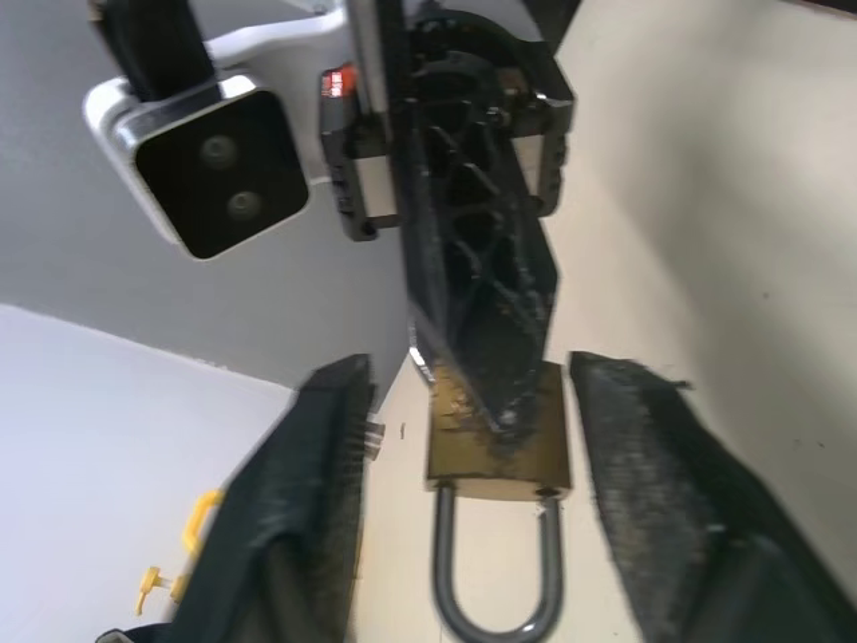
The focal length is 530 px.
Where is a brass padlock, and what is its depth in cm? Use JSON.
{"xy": [474, 462], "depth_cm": 8.7}
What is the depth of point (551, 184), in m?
0.141
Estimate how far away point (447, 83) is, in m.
0.114
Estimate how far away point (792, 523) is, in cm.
6.2
